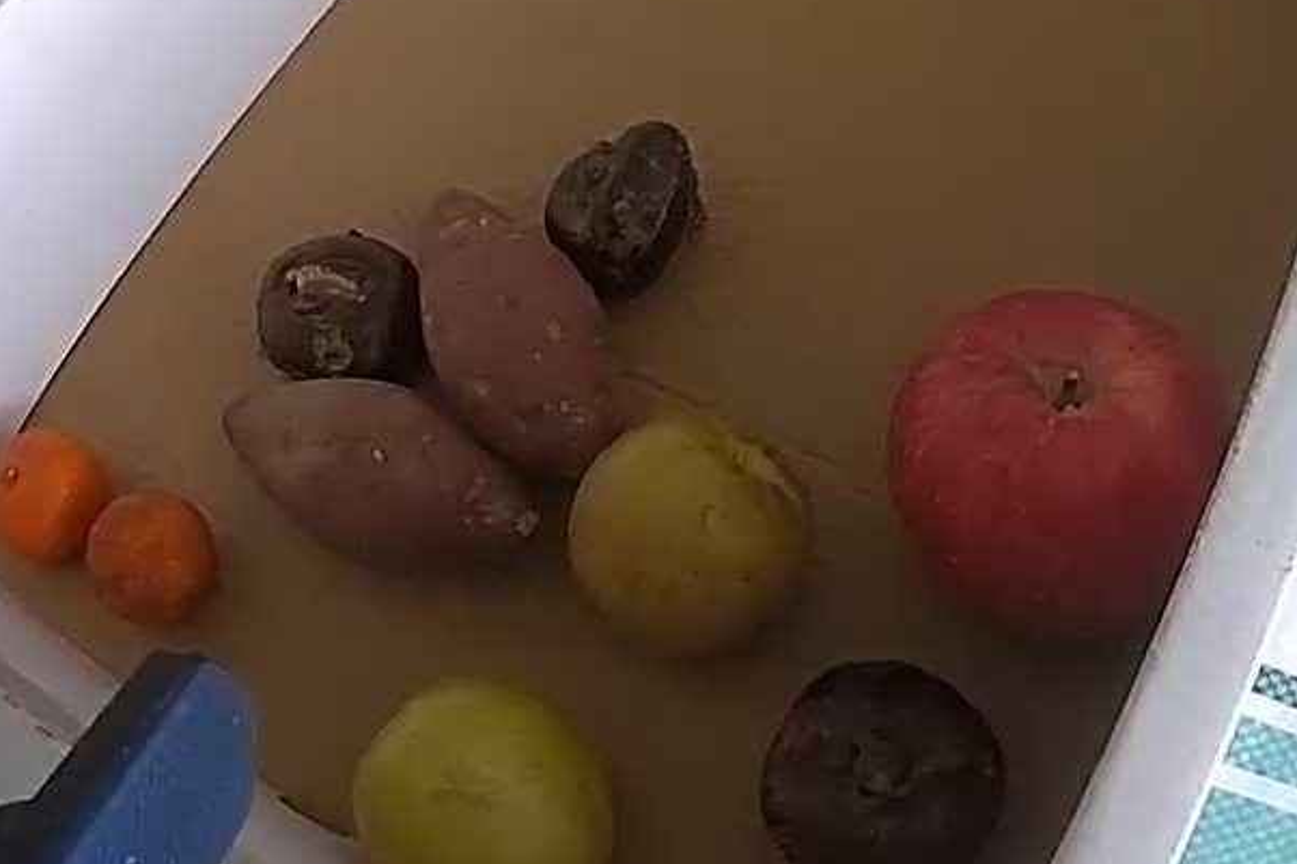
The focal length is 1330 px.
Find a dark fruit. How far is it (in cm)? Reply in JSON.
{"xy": [886, 774], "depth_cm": 23.5}
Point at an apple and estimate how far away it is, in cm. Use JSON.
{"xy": [1054, 434], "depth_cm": 23.6}
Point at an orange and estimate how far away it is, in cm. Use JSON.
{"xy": [156, 561], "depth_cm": 27.7}
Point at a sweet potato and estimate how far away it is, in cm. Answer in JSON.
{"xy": [358, 464], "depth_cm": 26.9}
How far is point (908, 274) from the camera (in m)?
0.319
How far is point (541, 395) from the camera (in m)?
0.278
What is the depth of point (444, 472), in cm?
26.9
